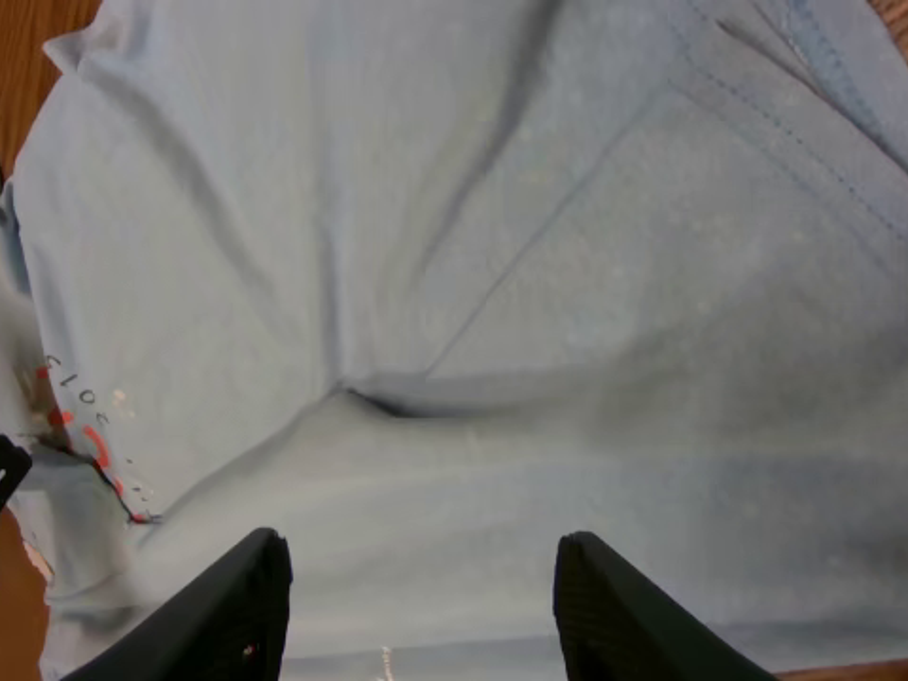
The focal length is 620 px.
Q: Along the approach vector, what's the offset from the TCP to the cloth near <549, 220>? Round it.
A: approx. 4 inches
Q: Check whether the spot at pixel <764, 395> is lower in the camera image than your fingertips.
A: no
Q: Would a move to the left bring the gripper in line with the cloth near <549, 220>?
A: no
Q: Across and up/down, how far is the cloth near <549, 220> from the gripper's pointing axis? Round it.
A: 2 inches right; 1 inch up
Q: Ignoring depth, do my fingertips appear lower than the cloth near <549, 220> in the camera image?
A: yes
